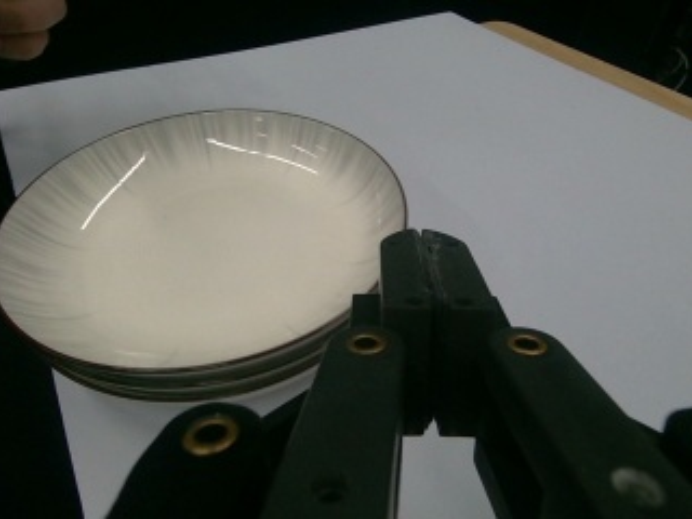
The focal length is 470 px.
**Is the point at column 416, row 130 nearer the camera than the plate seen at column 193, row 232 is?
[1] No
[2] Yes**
[1] No

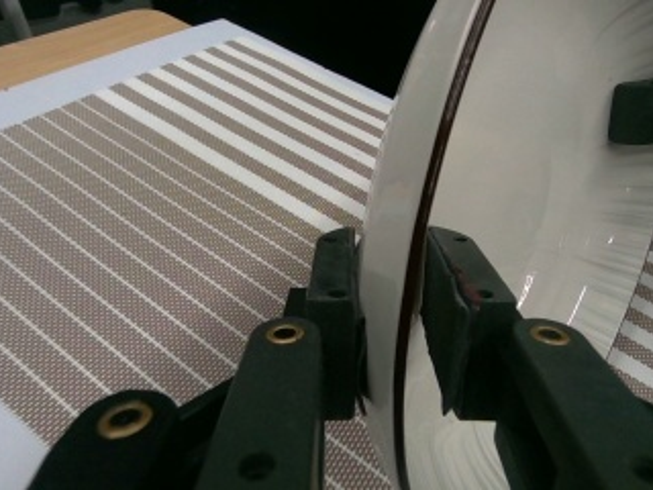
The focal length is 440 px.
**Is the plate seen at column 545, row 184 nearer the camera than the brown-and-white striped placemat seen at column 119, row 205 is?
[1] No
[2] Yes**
[2] Yes

